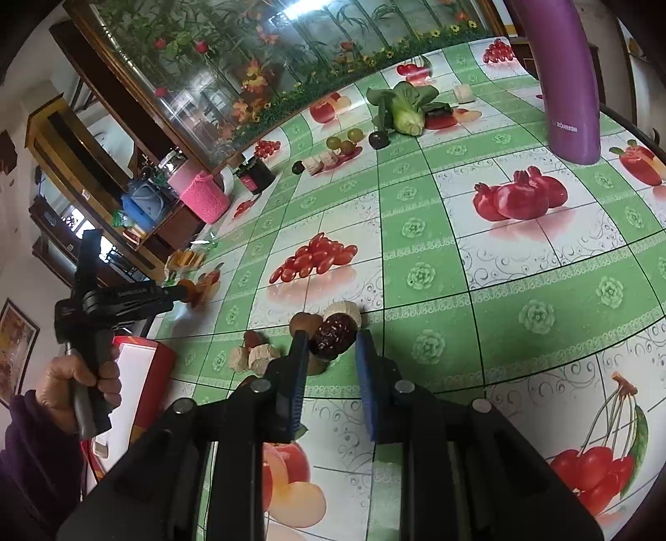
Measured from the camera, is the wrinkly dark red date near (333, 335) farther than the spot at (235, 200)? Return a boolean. False
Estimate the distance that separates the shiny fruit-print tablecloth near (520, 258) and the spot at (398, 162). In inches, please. 7.3
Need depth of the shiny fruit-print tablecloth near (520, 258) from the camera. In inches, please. 5.1
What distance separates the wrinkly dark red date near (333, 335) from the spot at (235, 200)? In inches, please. 19.9
